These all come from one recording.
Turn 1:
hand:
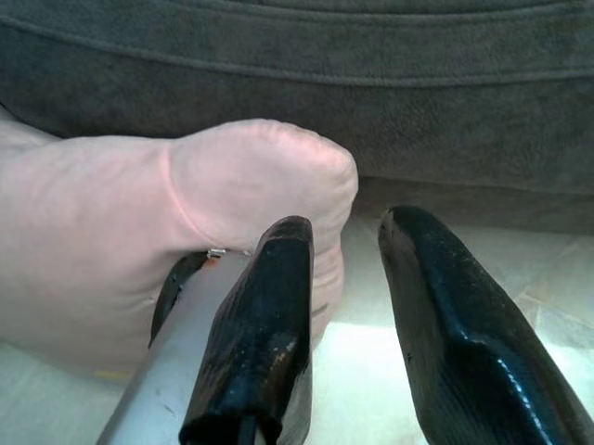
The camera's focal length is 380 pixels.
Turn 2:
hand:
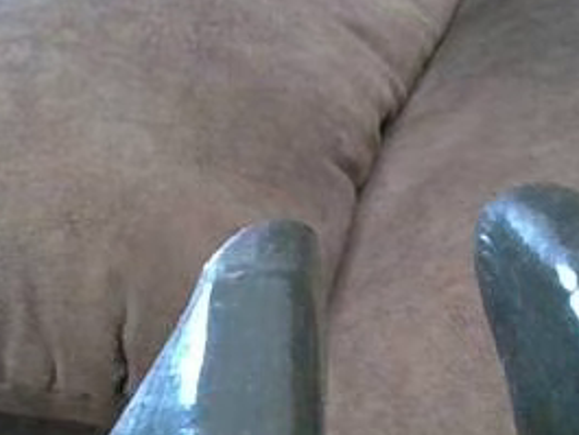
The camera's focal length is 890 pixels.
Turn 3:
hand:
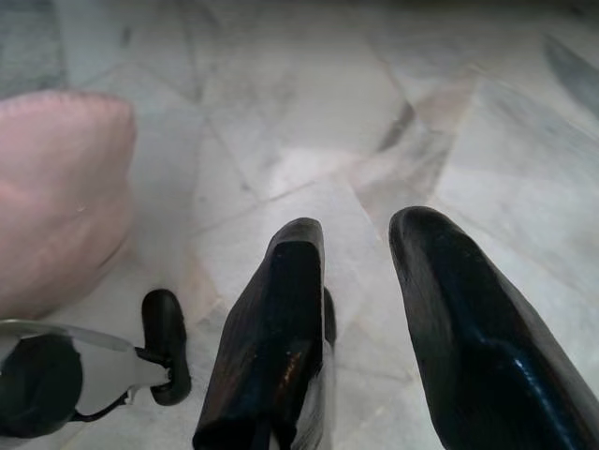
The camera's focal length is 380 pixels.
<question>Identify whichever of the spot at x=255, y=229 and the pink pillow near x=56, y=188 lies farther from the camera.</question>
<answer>spot at x=255, y=229</answer>
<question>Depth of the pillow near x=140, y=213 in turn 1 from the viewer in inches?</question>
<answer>10.3</answer>
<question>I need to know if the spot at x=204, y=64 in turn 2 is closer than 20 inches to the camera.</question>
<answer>Yes</answer>
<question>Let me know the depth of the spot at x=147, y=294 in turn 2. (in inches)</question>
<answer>11.6</answer>
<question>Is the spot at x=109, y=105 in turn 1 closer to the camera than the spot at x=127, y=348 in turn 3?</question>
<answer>Yes</answer>
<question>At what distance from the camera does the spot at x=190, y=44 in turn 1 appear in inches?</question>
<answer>9.0</answer>
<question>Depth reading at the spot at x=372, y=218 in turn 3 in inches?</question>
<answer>26.6</answer>
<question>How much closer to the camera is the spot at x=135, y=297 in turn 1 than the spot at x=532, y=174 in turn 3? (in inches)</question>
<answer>15.5</answer>
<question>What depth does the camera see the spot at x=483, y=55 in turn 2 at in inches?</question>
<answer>19.5</answer>
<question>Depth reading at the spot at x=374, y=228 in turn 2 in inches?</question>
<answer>15.4</answer>
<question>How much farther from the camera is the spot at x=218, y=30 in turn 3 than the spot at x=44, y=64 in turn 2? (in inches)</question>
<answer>17.3</answer>
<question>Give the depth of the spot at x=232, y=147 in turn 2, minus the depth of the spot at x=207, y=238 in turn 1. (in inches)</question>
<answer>2.9</answer>
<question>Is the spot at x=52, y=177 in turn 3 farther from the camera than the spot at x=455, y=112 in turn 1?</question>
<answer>Yes</answer>
